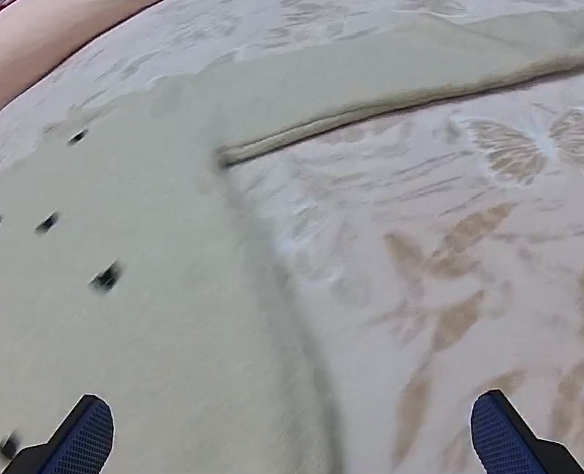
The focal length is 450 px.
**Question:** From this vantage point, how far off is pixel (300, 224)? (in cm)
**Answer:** 27.1

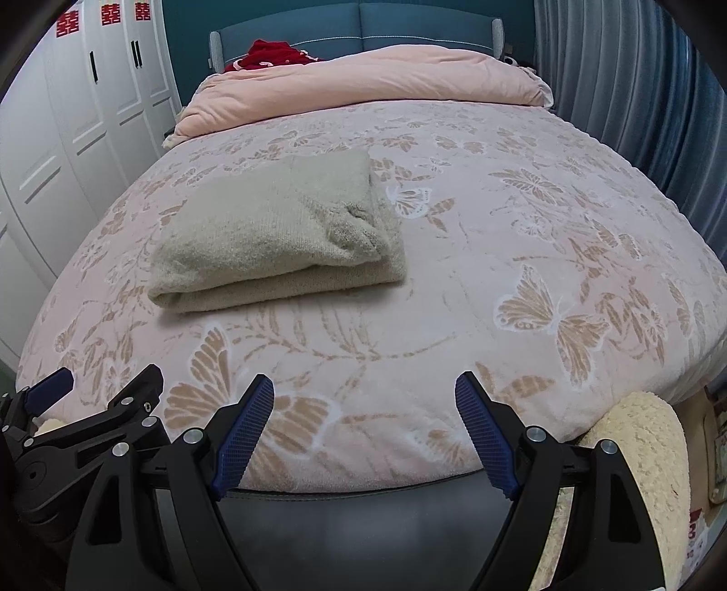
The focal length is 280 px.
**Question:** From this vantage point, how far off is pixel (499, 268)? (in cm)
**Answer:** 27.2

